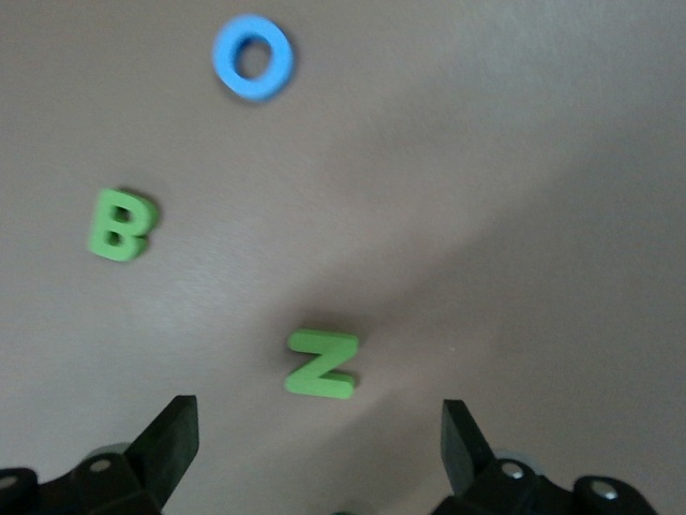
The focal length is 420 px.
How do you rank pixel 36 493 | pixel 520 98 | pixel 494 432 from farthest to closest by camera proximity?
pixel 494 432 → pixel 520 98 → pixel 36 493

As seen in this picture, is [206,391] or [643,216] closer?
[643,216]

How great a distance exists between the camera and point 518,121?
0.181 meters

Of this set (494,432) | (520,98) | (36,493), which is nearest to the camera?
(36,493)

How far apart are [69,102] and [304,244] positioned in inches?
5.05

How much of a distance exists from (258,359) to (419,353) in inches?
3.07

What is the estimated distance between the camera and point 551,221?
0.609ft

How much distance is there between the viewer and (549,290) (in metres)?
0.190

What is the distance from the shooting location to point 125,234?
0.191m

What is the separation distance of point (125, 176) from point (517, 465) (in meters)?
0.196

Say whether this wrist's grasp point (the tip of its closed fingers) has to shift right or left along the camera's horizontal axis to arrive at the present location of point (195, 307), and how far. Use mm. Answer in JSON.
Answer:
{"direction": "left", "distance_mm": 63}

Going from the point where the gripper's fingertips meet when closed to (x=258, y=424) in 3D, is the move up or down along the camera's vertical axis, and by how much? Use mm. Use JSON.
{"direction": "down", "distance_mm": 19}

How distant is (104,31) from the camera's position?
187mm

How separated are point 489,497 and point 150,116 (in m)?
0.198

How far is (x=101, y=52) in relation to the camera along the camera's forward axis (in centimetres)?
18.8

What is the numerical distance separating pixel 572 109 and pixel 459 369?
127 millimetres

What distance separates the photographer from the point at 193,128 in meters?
0.190

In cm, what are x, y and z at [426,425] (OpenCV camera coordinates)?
(3.9, 8.0, 20.2)

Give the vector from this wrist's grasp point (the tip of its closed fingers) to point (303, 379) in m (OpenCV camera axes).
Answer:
(-0.010, -0.007, 0.032)

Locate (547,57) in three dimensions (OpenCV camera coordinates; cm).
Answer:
(8.6, -8.8, 17.6)

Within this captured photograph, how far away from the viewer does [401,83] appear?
0.181m

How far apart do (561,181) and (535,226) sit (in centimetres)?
2.2

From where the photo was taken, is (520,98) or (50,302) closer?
(520,98)

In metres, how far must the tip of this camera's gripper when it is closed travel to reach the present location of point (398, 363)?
0.051

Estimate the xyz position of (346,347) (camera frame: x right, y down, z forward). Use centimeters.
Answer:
(0.0, 3.9, 19.2)

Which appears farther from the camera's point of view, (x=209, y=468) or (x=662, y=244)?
(x=209, y=468)

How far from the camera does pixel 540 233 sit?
7.34 inches
